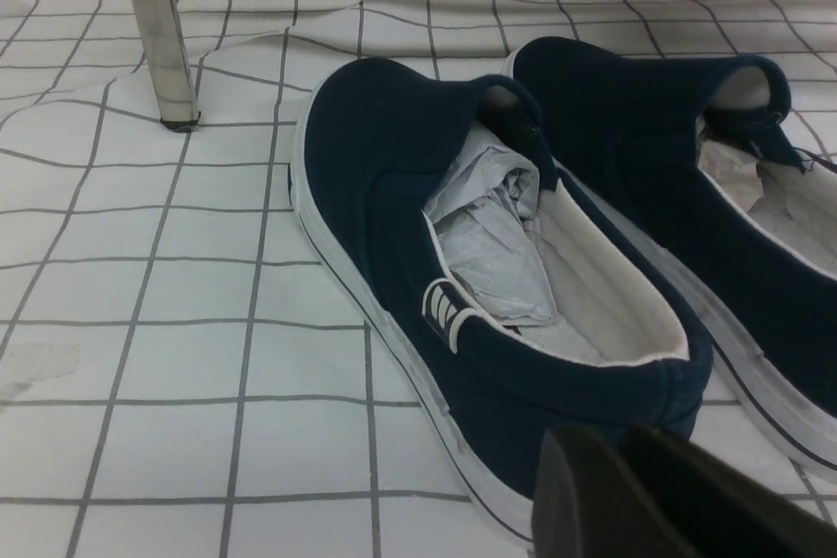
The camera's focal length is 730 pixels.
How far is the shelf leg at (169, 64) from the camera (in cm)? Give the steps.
Real span ≈ 2.1 cm
Edges: (148, 69), (187, 60)
Span in the image = √((187 − 148)² + (69 − 60)²) = 40 px
Depth = focal length × real span / span in the image = 730 × 2.1 / 40 = 38.3 cm
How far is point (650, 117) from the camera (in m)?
0.282
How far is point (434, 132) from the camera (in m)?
0.273
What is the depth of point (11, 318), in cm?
30.0
